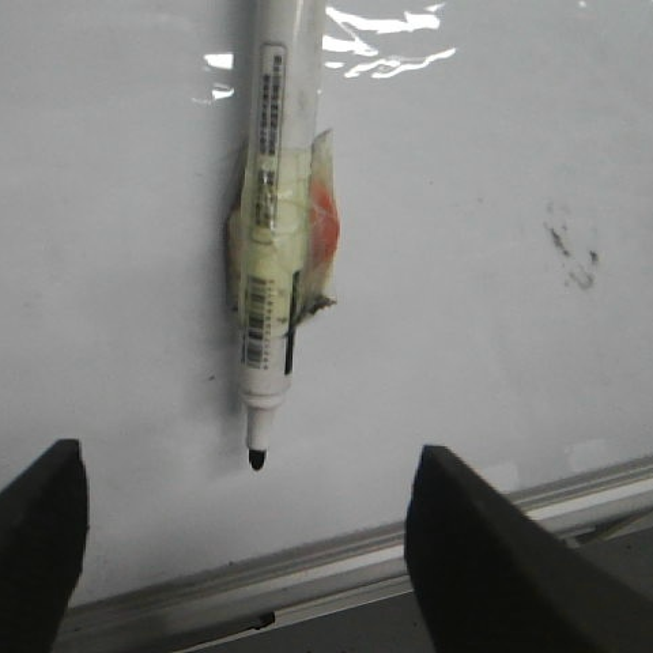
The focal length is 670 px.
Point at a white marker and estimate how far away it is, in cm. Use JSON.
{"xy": [275, 245], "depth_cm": 15.6}
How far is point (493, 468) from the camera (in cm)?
22.0
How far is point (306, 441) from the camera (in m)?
0.204
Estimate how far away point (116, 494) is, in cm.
20.0
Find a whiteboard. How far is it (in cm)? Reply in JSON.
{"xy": [6, 272], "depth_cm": 17.2}
